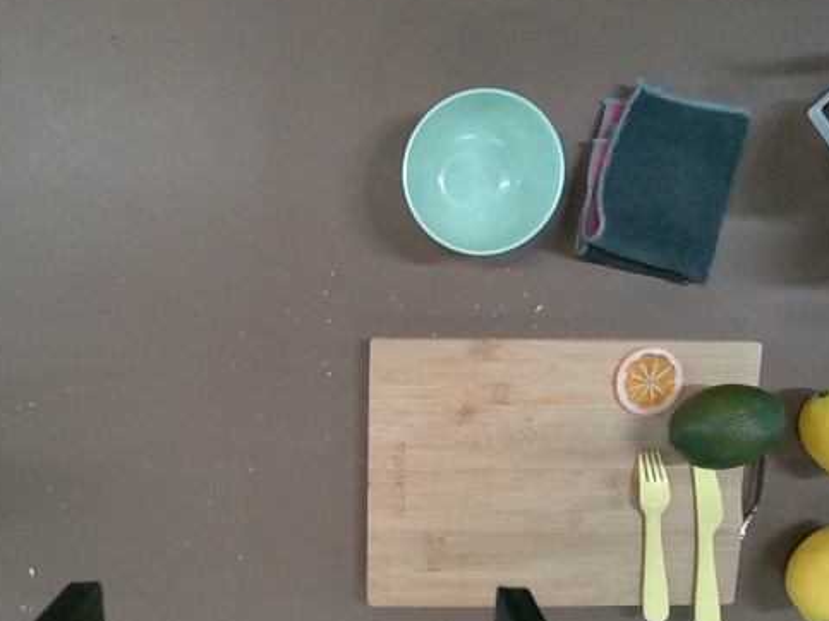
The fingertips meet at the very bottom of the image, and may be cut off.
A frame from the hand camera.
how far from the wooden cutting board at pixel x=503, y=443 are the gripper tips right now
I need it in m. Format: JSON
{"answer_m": 0.421}
